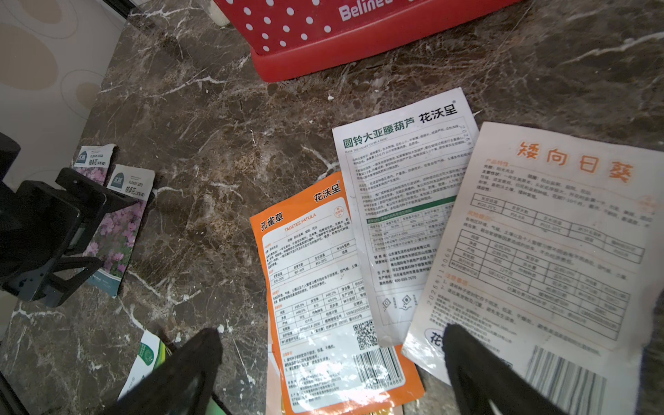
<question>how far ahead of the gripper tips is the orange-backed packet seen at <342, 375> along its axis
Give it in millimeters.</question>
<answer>In the pointing direction, the distance still to close between the jaws and the orange-backed packet seen at <342, 375> is 39 mm.</answer>
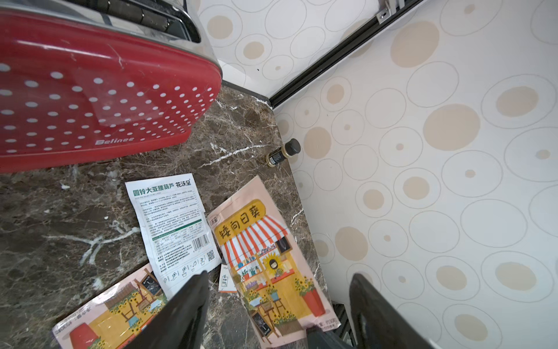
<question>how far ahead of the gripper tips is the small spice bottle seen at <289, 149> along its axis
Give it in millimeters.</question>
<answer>In the pointing direction, the distance still to close between the jaws and the small spice bottle seen at <289, 149> is 436 mm.</answer>
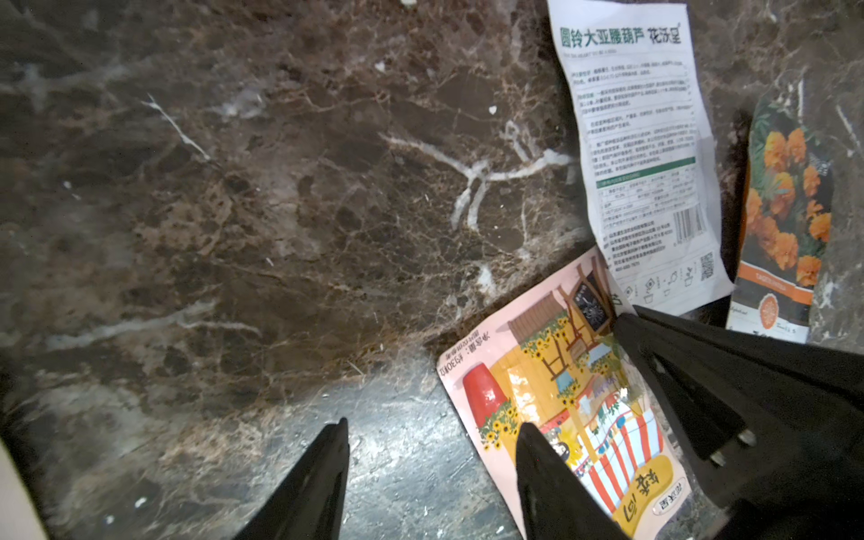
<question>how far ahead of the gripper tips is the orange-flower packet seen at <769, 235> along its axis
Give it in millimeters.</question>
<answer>In the pointing direction, the distance still to close between the jaws and the orange-flower packet seen at <769, 235> is 142 mm.</answer>
